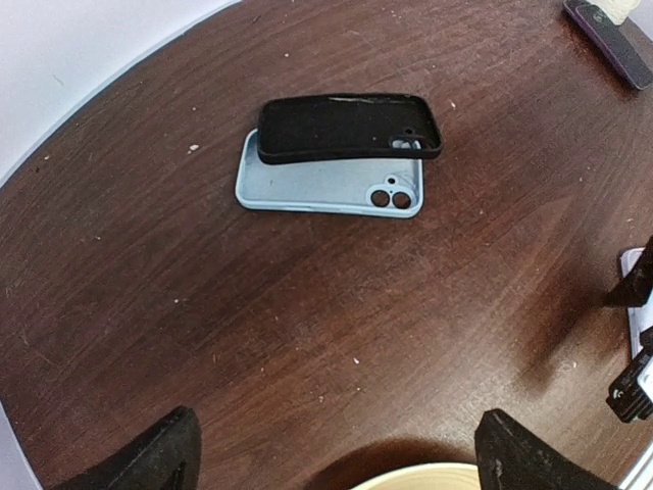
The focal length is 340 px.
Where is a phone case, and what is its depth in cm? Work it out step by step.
Location: (341, 186)
Edges: (238, 166), (422, 200)
Span in pixels = √((422 − 238)² + (200 − 166)²) = 187 px
Physical span ≈ 15.6 cm
Distance from the camera = focal length × physical span / span in pixels = 340 × 15.6 / 187 = 28.4 cm
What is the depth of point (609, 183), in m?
0.28
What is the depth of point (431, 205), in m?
0.28
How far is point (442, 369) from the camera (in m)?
0.25
